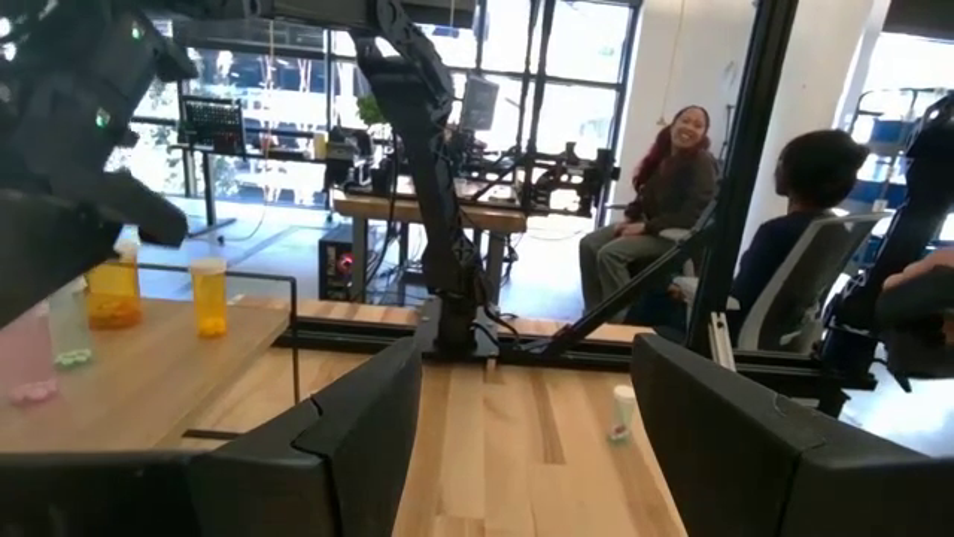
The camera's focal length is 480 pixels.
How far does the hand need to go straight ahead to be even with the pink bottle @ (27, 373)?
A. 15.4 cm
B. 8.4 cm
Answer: A. 15.4 cm
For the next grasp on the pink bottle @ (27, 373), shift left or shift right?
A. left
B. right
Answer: A. left
